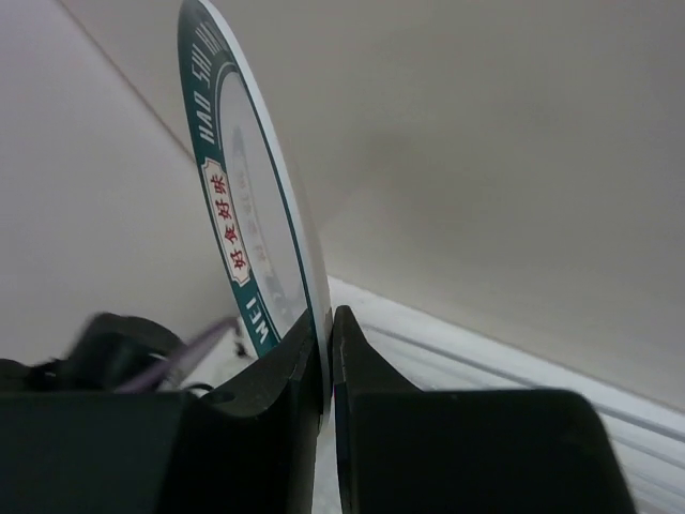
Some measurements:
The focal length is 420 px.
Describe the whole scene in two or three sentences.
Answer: A dark two-jawed gripper holds a thin, round, white item with a green printed rim, seen nearly edge-on. The rim carries white lettering and a pale label with red Chinese characters. Behind it are plain pale surfaces, some white ridges at the lower right, and a blurry black object with a purplish strip at the left.
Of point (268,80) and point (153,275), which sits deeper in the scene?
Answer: point (153,275)
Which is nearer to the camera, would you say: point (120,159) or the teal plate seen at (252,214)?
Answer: the teal plate seen at (252,214)
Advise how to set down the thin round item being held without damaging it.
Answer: Keep a steady, gentle grip, lower it slowly until its edge is supported, then tilt it flat before letting go.
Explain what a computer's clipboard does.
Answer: It temporarily stores copied or cut content so that it can be pasted somewhere else.
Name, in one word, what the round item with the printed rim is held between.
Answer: Jaws
